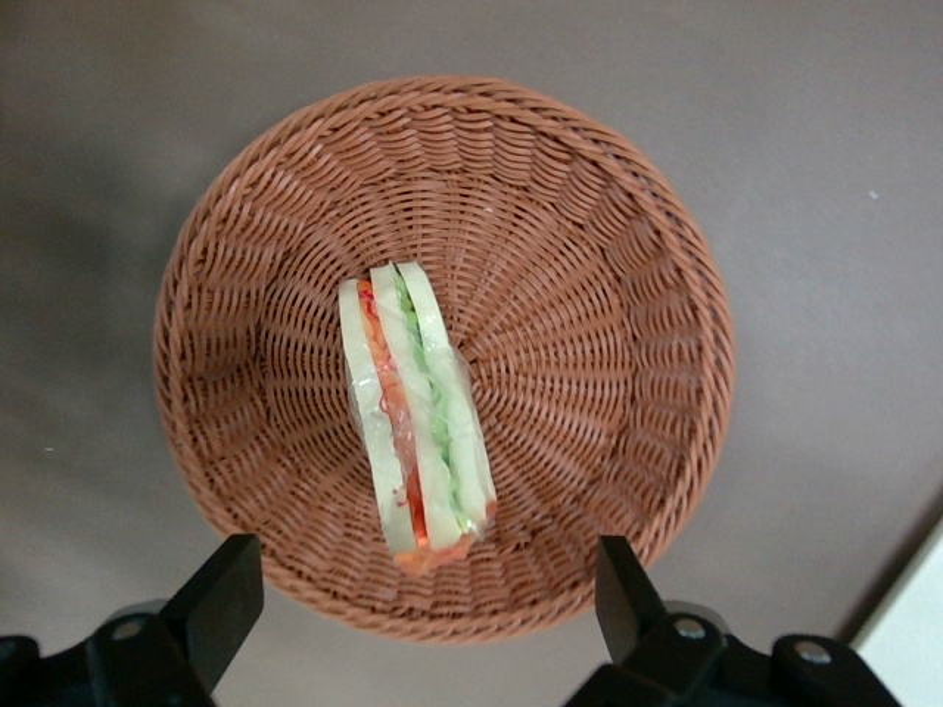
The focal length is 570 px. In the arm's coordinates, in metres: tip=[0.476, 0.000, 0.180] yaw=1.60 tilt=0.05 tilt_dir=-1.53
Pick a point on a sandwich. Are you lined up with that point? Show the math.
Sandwich: at (416, 427)
Spot straight below the gripper: (455, 452)
Offset right in the image ≈ -0.017 m
Offset up in the image ≈ 0.009 m
Image right, in the arm's axes = (cos(yaw), sin(yaw)) = (cos(1.60), sin(1.60)) = (-0.029, 1.000)
Image up, in the arm's axes = (-sin(yaw), cos(yaw)) = (-1.000, -0.029)
Move = offset right × image right + offset up × image up = -0.017 × (-0.029, 1.000) + 0.009 × (-1.000, -0.029) = (-0.009, -0.017) m
New position = tip + move = (0.476, 0.000) + (-0.009, -0.017) = (0.467, -0.017) m
Length of the move = √((-0.009)² + (-0.017)²) = 0.019 m
Lined up (within 0.02 m)? 0.019 < 0.02, so yes
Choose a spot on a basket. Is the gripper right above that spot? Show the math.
Basket: at (223, 295)
Spot straight below the gripper: (455, 452)
Offset right in the image ≈ -0.128 m
Offset up in the image ≈ 0.065 m
Image right, in the arm's axes = (cos(yaw), sin(yaw)) = (cos(1.60), sin(1.60)) = (-0.029, 1.000)
Image up, in the arm's axes = (-sin(yaw), cos(yaw)) = (-1.000, -0.029)
Move = offset right × image right + offset up × image up = -0.128 × (-0.029, 1.000) + 0.065 × (-1.000, -0.029) = (-0.061, -0.130) m
New position = tip + move = (0.476, 0.000) + (-0.061, -0.130) = (0.415, -0.130) m
Length of the move = √((-0.061)² + (-0.130)²) = 0.144 m
Lined up (within 0.02 m)? 0.144 ≥ 0.02, so no
